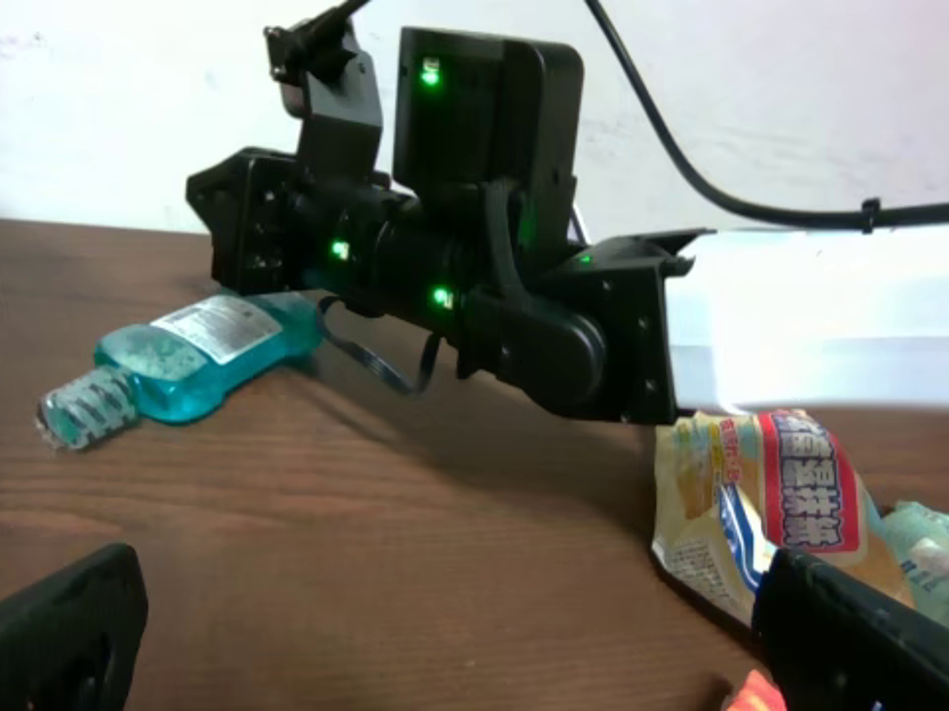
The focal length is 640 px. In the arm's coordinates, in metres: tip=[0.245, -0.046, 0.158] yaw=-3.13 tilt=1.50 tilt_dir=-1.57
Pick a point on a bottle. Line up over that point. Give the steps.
Bottle: at (176, 362)
Spot straight below the gripper: below the picture
Offset right in the picture: about -0.128 m
Offset up in the picture: about 0.239 m
Picture right, in the arm's axes = (cos(yaw), sin(yaw)) = (cos(-3.13), sin(-3.13)) = (-1.000, -0.012)
Picture up, in the arm's axes = (-sin(yaw), cos(yaw)) = (0.012, -1.000)
Move = offset right * picture right + offset up * picture up = -0.128 * (-1.000, -0.012) + 0.239 * (0.012, -1.000) = (0.131, -0.237) m
New position = tip + move = (0.245, -0.046) + (0.131, -0.237) = (0.376, -0.283) m
Length of the move = sqrt(0.131^2 + (-0.237)^2) = 0.271 m
Lined up already (within 0.02 m)? 0.271 >= 0.02, so no
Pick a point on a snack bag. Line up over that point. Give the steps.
Snack bag: at (716, 524)
Spot straight below the gripper: below the picture
Offset right in the picture: about 0.146 m
Offset up in the picture: about 0.148 m
Picture right, in the arm's axes = (cos(yaw), sin(yaw)) = (cos(-3.13), sin(-3.13)) = (-1.000, -0.012)
Picture up, in the arm's axes = (-sin(yaw), cos(yaw)) = (0.012, -1.000)
Move = offset right * picture right + offset up * picture up = 0.146 * (-1.000, -0.012) + 0.148 * (0.012, -1.000) = (-0.144, -0.150) m
New position = tip + move = (0.245, -0.046) + (-0.144, -0.150) = (0.101, -0.196) m
Length of the move = sqrt((-0.144)^2 + (-0.150)^2) = 0.208 m
Lined up already (within 0.02 m)? 0.208 >= 0.02, so no
